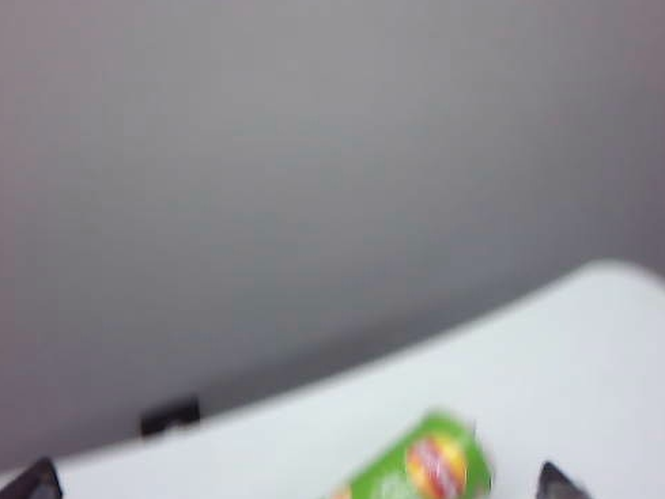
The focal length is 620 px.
Input: Depth reading at the point at 657,180 in cm? Answer in JSON.
Output: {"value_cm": 111.4}
Input: From where this photo was taken, how far away is the point at 219,340 in cm? Answer in JSON.
Output: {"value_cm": 93.1}
Input: Give the depth of the point at 581,162 relative to the camera. Answer in cm. Answer in JSON.
Output: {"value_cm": 102.1}
Input: the depth at the point at 552,99 in cm? Answer in JSON.
Output: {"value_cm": 93.7}
Input: Who's closer to the camera, the point at 512,46 or the point at 327,358? Answer in JSON.
Output: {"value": "point at 512,46"}
Input: depth of the point at 619,99
Answer in cm. Answer in JSON.
Output: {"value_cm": 98.6}
Input: distance from the point at 327,358 to the point at 581,162 in cm? Answer in JSON.
Output: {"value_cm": 53.8}
